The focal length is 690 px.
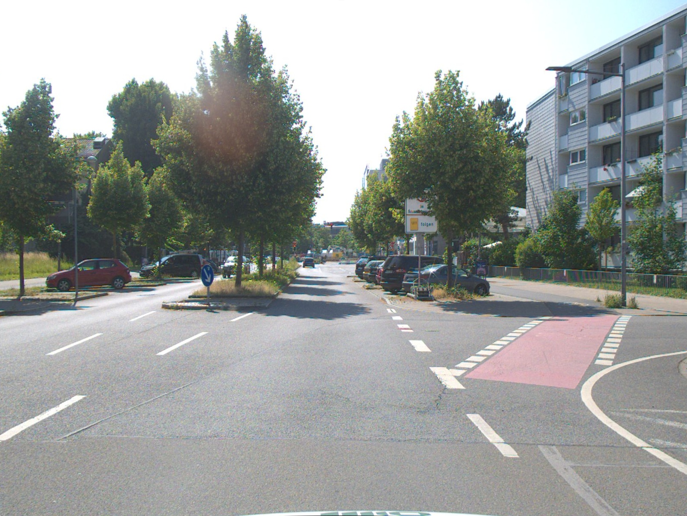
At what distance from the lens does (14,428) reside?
5.90m

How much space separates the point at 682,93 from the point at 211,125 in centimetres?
2674

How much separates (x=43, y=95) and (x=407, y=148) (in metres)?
13.4

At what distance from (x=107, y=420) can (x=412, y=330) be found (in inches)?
349

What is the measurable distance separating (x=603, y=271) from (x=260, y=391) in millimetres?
33247

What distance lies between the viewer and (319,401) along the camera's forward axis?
23.9 feet

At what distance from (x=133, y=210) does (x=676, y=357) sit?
30158mm

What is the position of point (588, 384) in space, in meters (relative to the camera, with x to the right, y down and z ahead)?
(3.10, 1.52, 8.82)

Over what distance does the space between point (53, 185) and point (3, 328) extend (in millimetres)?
10889

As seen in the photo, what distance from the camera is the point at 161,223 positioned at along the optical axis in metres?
46.5

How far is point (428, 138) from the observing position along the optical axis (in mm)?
24685

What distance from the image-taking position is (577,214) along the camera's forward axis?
39.5 metres

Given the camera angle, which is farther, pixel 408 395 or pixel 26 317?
pixel 26 317

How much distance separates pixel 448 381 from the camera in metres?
8.77

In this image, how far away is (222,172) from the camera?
24.5 m

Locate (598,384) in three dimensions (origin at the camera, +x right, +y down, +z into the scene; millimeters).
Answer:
(3236, 1528, 8821)

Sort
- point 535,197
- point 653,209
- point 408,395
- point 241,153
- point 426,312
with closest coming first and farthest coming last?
1. point 408,395
2. point 426,312
3. point 241,153
4. point 653,209
5. point 535,197

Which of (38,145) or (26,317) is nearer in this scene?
(26,317)

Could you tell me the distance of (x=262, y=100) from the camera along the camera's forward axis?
2565 centimetres

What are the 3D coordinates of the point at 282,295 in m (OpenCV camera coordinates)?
(-2.41, 1.40, 27.42)

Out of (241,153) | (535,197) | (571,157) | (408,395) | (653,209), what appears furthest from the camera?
(535,197)

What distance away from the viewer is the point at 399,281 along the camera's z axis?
30.5 metres
